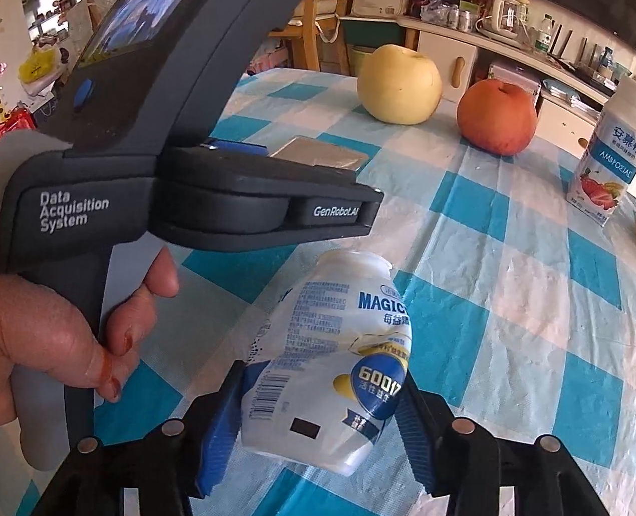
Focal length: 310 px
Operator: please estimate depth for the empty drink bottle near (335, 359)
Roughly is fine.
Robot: ~10 cm
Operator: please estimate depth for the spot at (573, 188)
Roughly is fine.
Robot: ~20 cm
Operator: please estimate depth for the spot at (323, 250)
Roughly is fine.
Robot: ~17 cm
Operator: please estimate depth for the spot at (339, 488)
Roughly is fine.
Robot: ~10 cm
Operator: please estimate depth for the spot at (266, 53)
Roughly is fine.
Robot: ~146 cm
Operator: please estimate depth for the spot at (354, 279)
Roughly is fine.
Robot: ~12 cm
